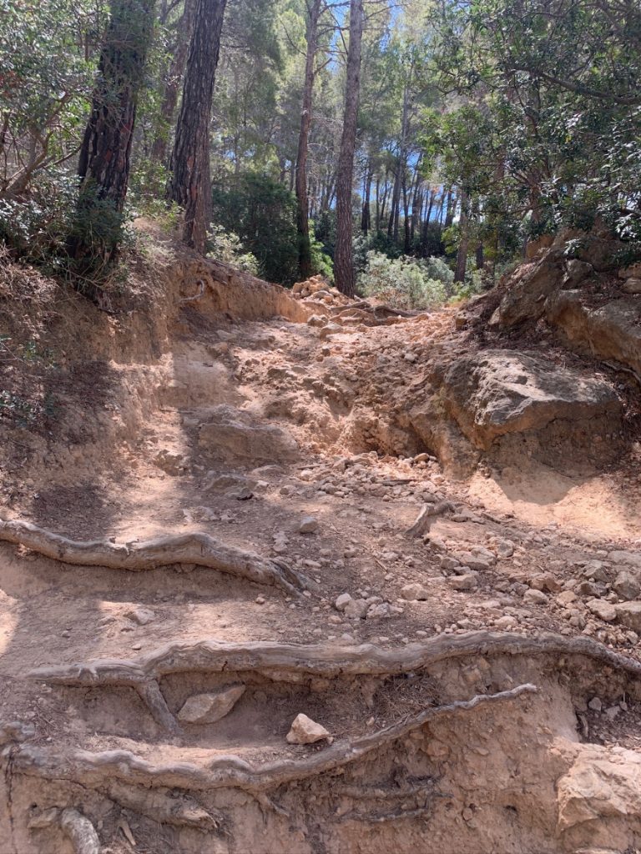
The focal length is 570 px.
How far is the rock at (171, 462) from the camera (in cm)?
468.8
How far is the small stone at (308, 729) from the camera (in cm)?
244.7
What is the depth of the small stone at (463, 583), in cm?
330.3
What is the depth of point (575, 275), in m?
5.508
